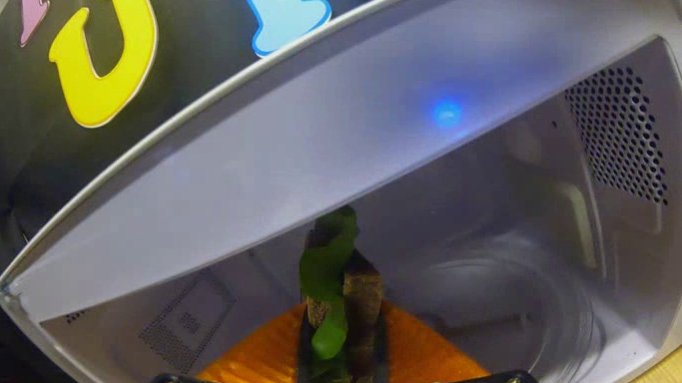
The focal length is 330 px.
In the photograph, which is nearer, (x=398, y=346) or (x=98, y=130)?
(x=398, y=346)

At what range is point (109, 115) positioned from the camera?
1.368 ft

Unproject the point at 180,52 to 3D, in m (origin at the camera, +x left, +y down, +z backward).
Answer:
(0.222, -0.216, -0.372)

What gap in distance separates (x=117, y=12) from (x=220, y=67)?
0.265 metres

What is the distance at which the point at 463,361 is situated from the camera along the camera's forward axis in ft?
0.276

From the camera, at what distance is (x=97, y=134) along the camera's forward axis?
17.01 inches

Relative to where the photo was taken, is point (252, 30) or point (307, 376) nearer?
point (307, 376)

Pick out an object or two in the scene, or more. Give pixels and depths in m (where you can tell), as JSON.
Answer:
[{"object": "food", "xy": [334, 290]}, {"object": "white microwave", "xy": [334, 131]}, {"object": "perforated vent panel", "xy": [618, 131]}, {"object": "orange plate", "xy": [254, 360], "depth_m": 0.090}]

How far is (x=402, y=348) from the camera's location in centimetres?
9.5

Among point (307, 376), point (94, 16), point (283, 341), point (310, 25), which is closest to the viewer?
point (307, 376)

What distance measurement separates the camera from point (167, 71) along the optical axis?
383 millimetres

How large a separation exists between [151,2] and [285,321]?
525 mm

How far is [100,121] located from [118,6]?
0.750ft

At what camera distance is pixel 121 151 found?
1.429ft

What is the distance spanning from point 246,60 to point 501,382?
16.46 inches

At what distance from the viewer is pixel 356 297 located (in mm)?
112

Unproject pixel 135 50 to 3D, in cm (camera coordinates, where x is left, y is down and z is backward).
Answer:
(31.2, -23.9, -37.8)

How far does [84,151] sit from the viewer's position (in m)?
0.447
